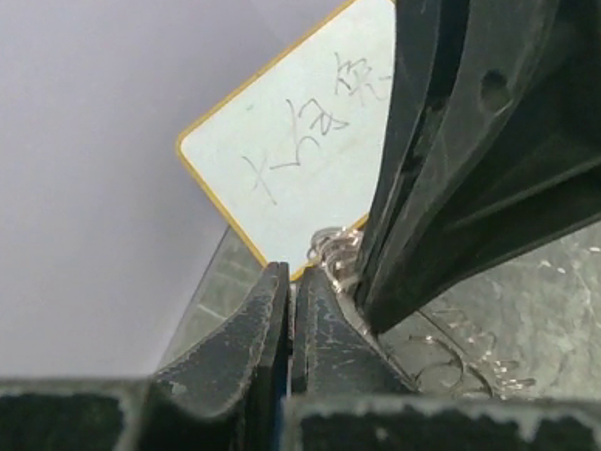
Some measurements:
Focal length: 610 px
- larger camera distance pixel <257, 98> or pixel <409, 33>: pixel <257, 98>
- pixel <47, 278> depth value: 0.600 m
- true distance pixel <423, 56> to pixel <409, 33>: 0.007 m
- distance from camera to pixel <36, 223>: 0.592 m
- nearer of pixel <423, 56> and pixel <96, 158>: pixel <423, 56>
